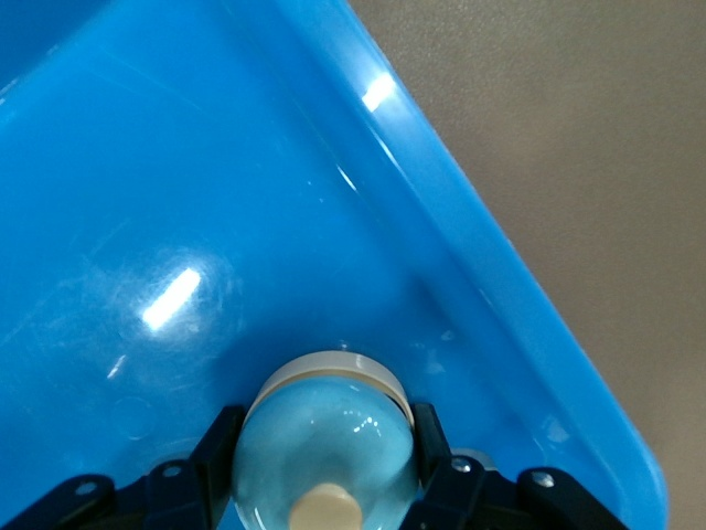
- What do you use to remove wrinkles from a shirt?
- A clothes iron.
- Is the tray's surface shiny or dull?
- The tray's surface is shiny, with bright reflections on it.
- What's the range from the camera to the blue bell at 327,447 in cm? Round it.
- 11cm
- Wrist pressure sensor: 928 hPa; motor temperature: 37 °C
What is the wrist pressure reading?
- 928 hPa
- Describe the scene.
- A glossy blue plastic tray sits on a plain brownish-grey surface. At the bottom, a light-blue domed object with a cream rim and a cream knob sits between the black gripper parts.
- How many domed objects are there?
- Just one.
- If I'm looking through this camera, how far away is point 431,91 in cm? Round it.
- 14cm
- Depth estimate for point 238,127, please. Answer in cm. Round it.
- 14cm
